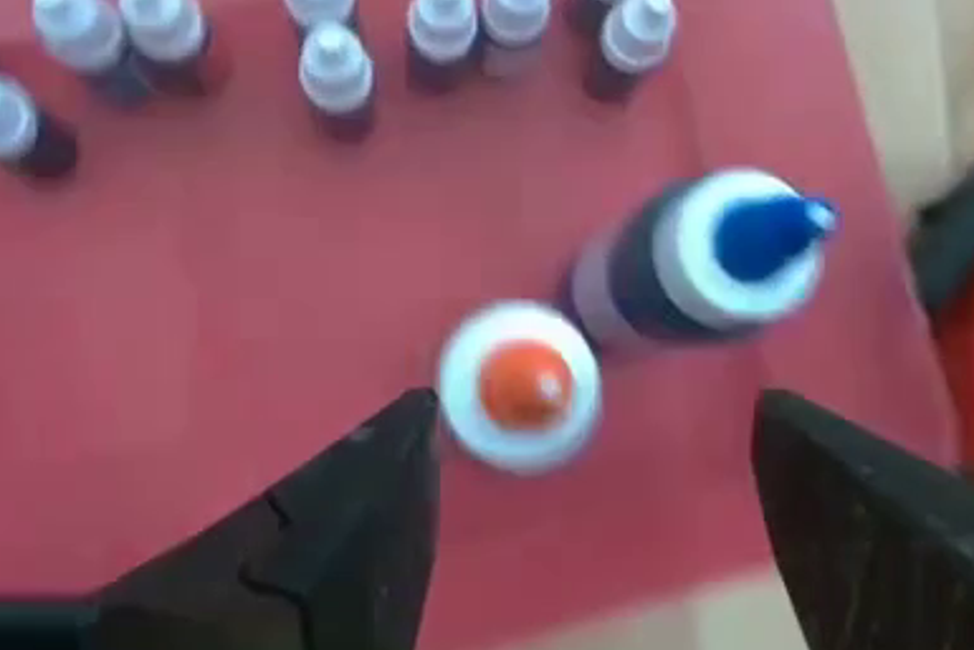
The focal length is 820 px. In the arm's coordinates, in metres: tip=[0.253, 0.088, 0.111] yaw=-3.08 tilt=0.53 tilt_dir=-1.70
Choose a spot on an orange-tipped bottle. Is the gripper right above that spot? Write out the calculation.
Orange-tipped bottle: pixel (519, 388)
Going straight down, the gripper lands at: (561, 444)
Gap right in the image ≈ -0.007 m
Gap up in the image ≈ 0.009 m
Image right, in the arm's axes = (cos(yaw), sin(yaw)) = (cos(-3.08), sin(-3.08)) = (-0.998, -0.062)
Image up, in the arm's axes = (-sin(yaw), cos(yaw)) = (0.062, -0.998)
Move = gap right × image right + gap up × image up = -0.007 × (-0.998, -0.062) + 0.009 × (0.062, -0.998) = (0.008, -0.009) m
New position = tip + move = (0.253, 0.088) + (0.008, -0.009) = (0.261, 0.079) m
Distance to move = √(0.008² + (-0.009)²) = 0.012 m
Lined up (within 0.02 m)? 0.012 < 0.02, so yes
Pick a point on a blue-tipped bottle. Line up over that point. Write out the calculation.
Blue-tipped bottle: pixel (707, 256)
Going straight down, the gripper lands at: (561, 444)
Gap right in the image ≈ 0.026 m
Gap up in the image ≈ 0.033 m
Image right, in the arm's axes = (cos(yaw), sin(yaw)) = (cos(-3.08), sin(-3.08)) = (-0.998, -0.062)
Image up, in the arm's axes = (-sin(yaw), cos(yaw)) = (0.062, -0.998)
Move = gap right × image right + gap up × image up = 0.026 × (-0.998, -0.062) + 0.033 × (0.062, -0.998) = (-0.024, -0.035) m
New position = tip + move = (0.253, 0.088) + (-0.024, -0.035) = (0.229, 0.053) m
Distance to move = √((-0.024)² + (-0.035)²) = 0.042 m
Already lined up (within 0.02 m)? 0.042 ≥ 0.02, so no
